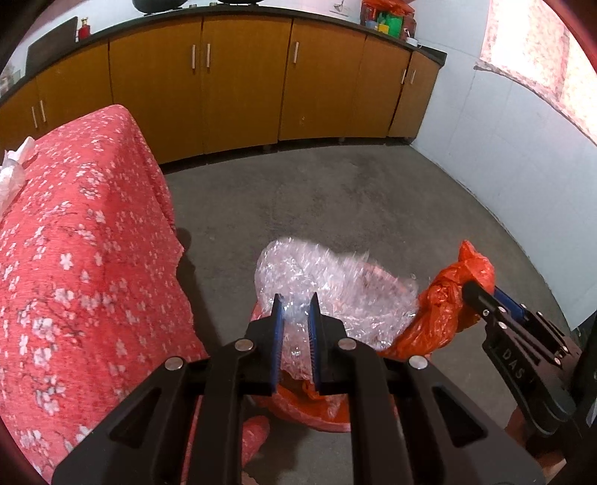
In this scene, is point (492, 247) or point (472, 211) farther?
point (472, 211)

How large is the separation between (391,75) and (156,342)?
1.53 m

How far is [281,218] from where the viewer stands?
2.754 ft

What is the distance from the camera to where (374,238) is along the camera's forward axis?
2.710 feet

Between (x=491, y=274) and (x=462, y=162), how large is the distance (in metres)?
1.58

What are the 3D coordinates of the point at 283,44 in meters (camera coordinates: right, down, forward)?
(-0.064, -0.846, 0.711)

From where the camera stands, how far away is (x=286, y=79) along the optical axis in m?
0.85

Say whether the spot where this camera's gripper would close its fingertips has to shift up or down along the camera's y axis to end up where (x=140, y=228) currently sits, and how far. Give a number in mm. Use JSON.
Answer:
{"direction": "up", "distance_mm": 52}

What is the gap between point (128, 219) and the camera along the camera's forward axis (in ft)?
0.63

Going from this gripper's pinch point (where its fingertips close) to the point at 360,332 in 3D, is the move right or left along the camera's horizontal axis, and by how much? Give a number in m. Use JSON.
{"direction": "right", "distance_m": 0.036}

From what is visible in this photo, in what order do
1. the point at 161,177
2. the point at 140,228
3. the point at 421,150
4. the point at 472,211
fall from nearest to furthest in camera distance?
the point at 140,228 < the point at 161,177 < the point at 472,211 < the point at 421,150

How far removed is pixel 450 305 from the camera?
15.6 centimetres

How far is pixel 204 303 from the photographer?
1.915 feet

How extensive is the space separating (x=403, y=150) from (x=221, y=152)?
1.26 meters

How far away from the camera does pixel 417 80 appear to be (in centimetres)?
108.1

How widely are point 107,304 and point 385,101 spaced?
5.048 ft

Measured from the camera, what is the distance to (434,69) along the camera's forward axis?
1.05 m

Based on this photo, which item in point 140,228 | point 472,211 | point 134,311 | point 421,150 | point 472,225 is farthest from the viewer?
point 421,150

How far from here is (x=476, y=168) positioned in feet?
3.76

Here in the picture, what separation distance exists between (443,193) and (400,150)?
494mm

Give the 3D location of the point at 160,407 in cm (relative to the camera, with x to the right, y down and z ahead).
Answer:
(-3.9, 4.6, 4.3)

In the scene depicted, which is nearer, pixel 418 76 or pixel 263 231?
pixel 263 231

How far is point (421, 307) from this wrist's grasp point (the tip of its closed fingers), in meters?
0.12

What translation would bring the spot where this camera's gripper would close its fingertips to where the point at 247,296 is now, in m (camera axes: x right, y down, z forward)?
(-0.139, 0.116, 0.487)

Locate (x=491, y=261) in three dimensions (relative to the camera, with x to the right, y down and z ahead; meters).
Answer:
(0.956, 0.092, 0.834)

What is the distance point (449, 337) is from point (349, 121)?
1.31m
